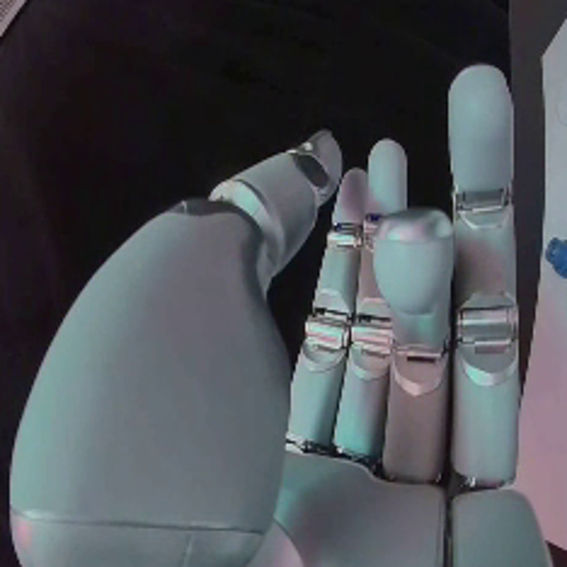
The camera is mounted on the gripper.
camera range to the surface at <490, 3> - 0.719 metres
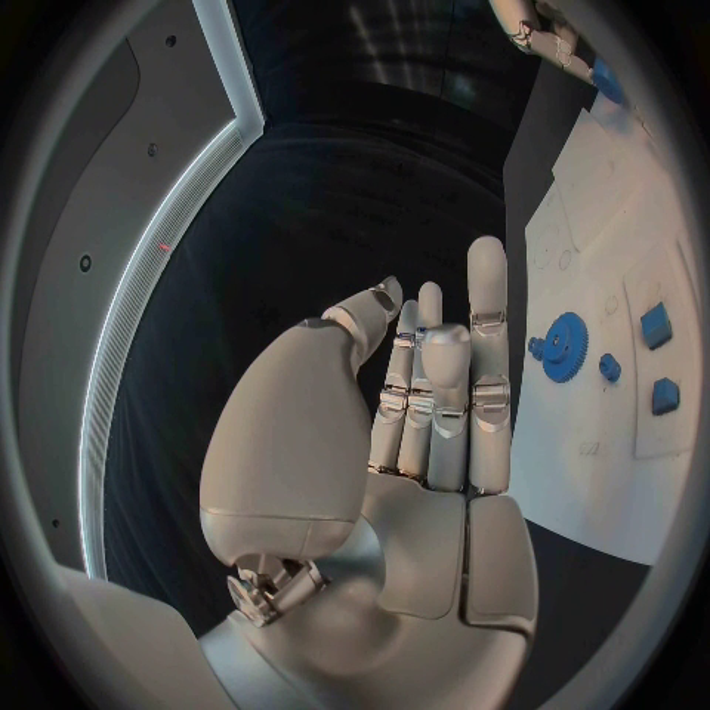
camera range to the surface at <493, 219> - 0.681 metres
